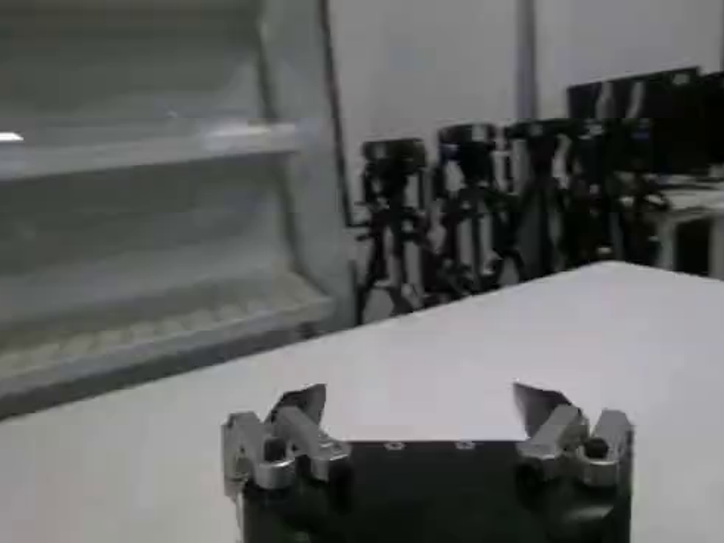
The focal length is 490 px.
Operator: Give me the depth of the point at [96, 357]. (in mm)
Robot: ~924 mm
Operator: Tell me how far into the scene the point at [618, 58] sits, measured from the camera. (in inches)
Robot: ~81.5 in
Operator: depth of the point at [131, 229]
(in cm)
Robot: ~124.2 cm
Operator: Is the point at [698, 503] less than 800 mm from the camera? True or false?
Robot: true
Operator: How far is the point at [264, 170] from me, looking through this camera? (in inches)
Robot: ~52.8 in
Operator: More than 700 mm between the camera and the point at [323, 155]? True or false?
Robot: true
